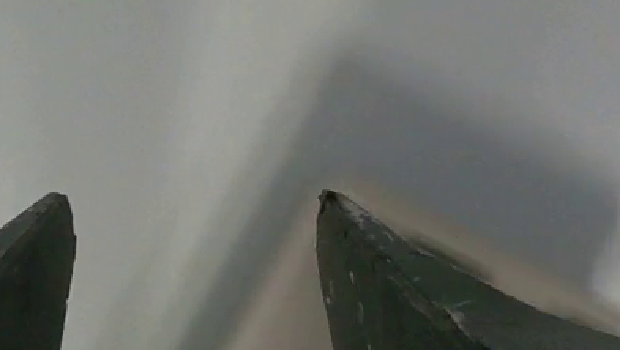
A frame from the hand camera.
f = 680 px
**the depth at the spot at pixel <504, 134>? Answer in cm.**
Its depth is about 27.4 cm.

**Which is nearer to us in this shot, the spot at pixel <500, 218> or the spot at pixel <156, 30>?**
Looks like the spot at pixel <156, 30>.

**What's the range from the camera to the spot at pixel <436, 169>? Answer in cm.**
27.2 cm from the camera.

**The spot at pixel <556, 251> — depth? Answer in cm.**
The camera is 29.3 cm from the spot at pixel <556, 251>.

